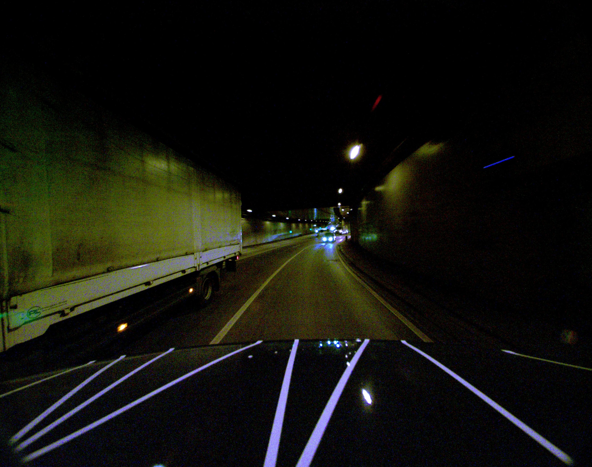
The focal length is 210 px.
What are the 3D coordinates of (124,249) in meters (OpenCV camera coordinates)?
(-1.96, 0.15, 2.36)

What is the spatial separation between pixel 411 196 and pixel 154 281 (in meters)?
7.44

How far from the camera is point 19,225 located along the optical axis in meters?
1.50

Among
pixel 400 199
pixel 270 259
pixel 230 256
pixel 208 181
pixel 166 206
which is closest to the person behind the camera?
pixel 166 206

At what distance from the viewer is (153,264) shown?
280 cm

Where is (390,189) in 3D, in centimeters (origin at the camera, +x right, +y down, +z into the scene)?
(409, -203, 908)

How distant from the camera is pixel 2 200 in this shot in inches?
56.2

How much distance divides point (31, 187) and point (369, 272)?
339 inches

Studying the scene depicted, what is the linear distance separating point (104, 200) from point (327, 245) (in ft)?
80.8

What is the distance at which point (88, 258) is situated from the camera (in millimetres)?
1970

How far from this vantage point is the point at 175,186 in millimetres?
3330

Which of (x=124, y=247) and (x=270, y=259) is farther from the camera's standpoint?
(x=270, y=259)

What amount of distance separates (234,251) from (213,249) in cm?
136

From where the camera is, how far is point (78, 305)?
1876mm

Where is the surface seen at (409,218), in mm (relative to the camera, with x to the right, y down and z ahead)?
(3898, -618, 7225)

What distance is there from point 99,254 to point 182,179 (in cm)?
180

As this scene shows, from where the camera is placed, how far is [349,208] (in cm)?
3122

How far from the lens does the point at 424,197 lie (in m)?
6.19

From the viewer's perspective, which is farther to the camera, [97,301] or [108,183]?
[108,183]

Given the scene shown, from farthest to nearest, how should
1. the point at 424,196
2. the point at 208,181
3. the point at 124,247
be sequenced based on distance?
the point at 424,196 → the point at 208,181 → the point at 124,247

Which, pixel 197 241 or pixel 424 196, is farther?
pixel 424 196

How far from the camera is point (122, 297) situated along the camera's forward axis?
2.33 metres

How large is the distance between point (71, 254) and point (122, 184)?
3.03ft
